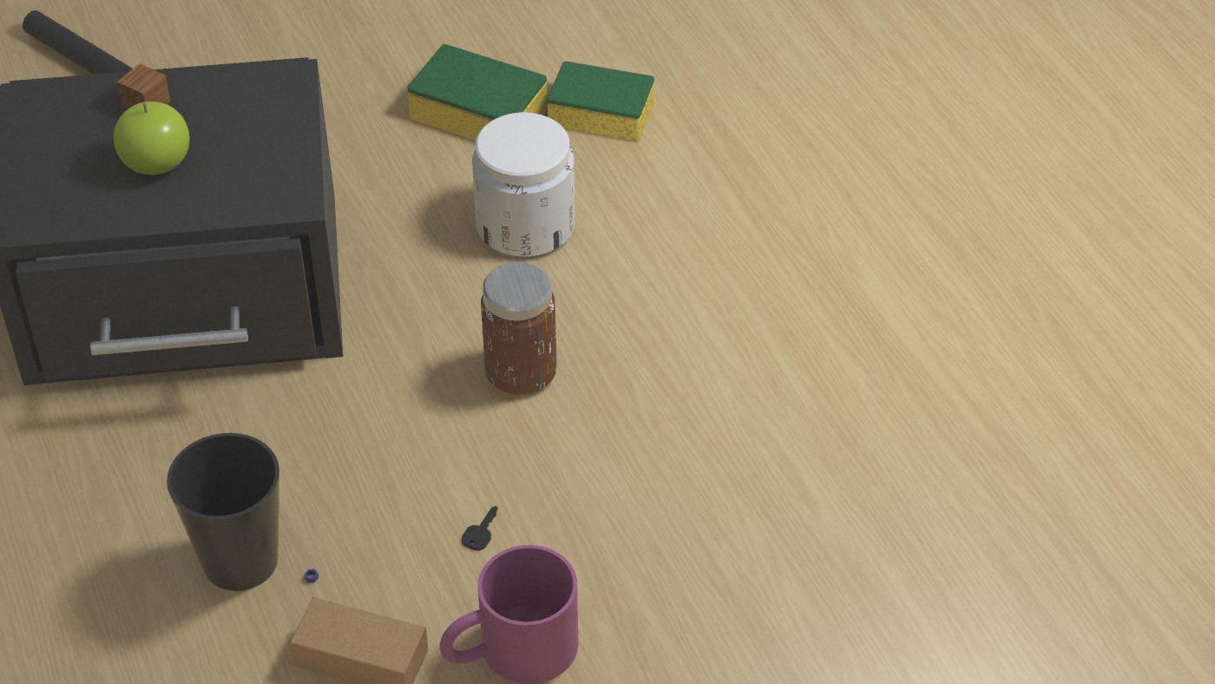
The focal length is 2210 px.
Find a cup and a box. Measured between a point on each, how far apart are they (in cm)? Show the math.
Cup: at (226, 489), depth ≈ 172.7 cm
Box: at (357, 645), depth ≈ 164.8 cm
Difference across the image ≈ 15.8 cm
Depth difference = 172.7 - 164.8 = 7.9 cm
Straight-line distance = sqrt(difference across the image^2 + depth difference^2) = sqrt(15.8^2 + 7.9^2) = 17.7 cm
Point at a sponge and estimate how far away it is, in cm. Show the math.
Location: (601, 101)
Opposite edges: (550, 92), (651, 109)
Span in pixels = sqrt((651 - 550)^2 + (109 - 92)^2) = 102 px
True span ≈ 9.6 cm
Depth = focal length * true span / span in pixels = 2210 * 9.6 / 102 = 208.0 cm
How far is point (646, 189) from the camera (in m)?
2.033
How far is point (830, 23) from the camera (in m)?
2.197
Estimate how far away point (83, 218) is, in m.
1.775
